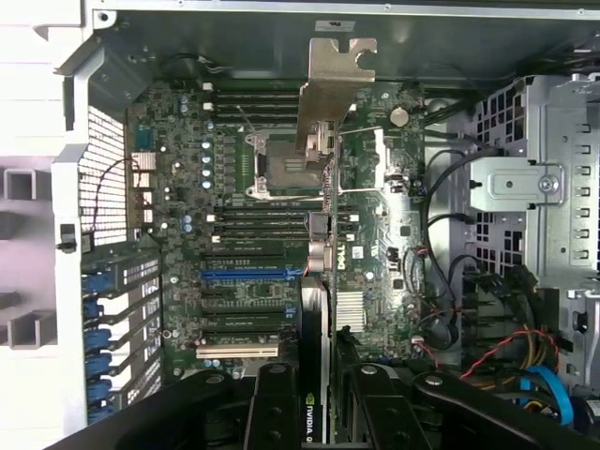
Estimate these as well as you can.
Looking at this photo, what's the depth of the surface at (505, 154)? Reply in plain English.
The z-distance from the camera to the surface at (505, 154) is 36 cm.
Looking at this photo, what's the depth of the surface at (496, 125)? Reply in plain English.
The z-distance from the camera to the surface at (496, 125) is 37 cm.
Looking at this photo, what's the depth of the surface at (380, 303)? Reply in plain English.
The z-distance from the camera to the surface at (380, 303) is 40 cm.
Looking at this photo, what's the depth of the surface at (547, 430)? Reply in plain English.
The z-distance from the camera to the surface at (547, 430) is 8 cm.
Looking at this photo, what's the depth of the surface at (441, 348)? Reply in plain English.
The z-distance from the camera to the surface at (441, 348) is 40 cm.
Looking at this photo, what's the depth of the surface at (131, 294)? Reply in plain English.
The z-distance from the camera to the surface at (131, 294) is 31 cm.
